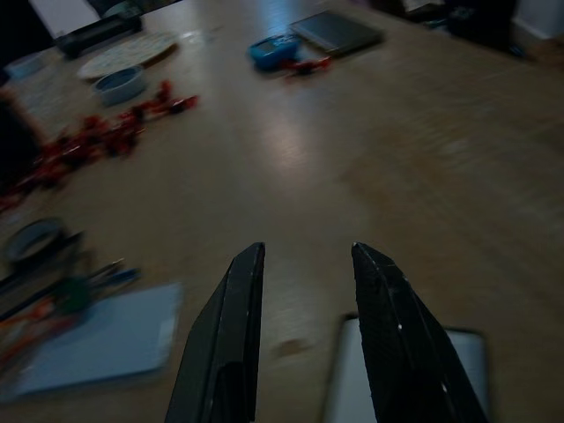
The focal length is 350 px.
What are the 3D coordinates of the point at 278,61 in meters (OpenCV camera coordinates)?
(-0.010, -0.188, 0.447)

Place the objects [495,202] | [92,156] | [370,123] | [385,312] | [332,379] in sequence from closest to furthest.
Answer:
1. [385,312]
2. [332,379]
3. [495,202]
4. [370,123]
5. [92,156]

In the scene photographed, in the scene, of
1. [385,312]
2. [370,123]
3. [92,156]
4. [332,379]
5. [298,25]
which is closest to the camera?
[385,312]

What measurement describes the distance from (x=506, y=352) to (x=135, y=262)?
0.226 metres

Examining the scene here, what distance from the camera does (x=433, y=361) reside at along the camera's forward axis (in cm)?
6.8

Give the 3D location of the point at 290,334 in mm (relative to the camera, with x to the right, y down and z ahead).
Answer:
(2, 62, 183)

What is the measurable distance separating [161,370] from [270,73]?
0.358 metres

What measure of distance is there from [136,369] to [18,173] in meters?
0.335

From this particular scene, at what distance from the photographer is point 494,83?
29.7 centimetres

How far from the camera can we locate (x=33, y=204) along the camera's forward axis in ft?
1.181

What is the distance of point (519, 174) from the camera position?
21.8cm

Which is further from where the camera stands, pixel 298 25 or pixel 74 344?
pixel 298 25

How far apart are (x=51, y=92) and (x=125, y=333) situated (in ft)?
2.023

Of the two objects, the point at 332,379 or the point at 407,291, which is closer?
the point at 407,291

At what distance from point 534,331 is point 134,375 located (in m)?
0.194

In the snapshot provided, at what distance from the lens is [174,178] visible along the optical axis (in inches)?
12.70

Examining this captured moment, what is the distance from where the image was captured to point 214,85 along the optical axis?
18.02 inches

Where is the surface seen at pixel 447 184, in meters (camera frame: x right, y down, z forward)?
(0.103, -0.018, 0.228)

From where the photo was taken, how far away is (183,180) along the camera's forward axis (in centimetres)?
31.6

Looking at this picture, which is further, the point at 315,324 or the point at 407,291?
the point at 315,324

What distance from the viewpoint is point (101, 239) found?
11.21 inches

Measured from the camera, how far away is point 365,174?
25.6 centimetres

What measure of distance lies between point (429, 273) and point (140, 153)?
0.311 m
